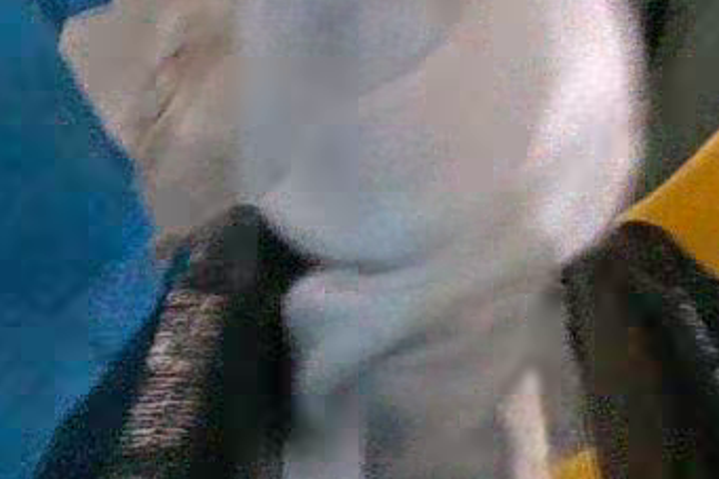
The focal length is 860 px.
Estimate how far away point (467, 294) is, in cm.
8.4
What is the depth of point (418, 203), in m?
0.08
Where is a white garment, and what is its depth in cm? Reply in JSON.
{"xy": [439, 41], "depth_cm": 8.2}
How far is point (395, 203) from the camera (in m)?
0.08
